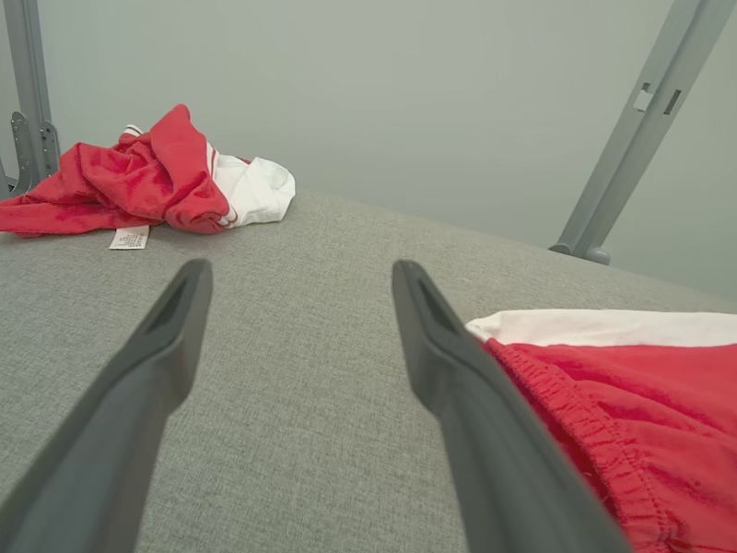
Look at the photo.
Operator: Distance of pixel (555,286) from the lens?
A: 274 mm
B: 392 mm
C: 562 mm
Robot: B
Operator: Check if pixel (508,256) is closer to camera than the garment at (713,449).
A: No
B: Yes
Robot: A
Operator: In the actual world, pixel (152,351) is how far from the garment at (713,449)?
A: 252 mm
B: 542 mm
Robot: A
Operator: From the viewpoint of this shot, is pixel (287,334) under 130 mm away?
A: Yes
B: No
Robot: B
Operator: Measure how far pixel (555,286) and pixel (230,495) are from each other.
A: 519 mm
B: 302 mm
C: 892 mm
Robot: B
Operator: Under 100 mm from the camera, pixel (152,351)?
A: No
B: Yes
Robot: B
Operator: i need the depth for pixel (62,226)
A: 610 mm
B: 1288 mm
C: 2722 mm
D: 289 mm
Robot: D
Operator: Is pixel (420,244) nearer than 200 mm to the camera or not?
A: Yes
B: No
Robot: B
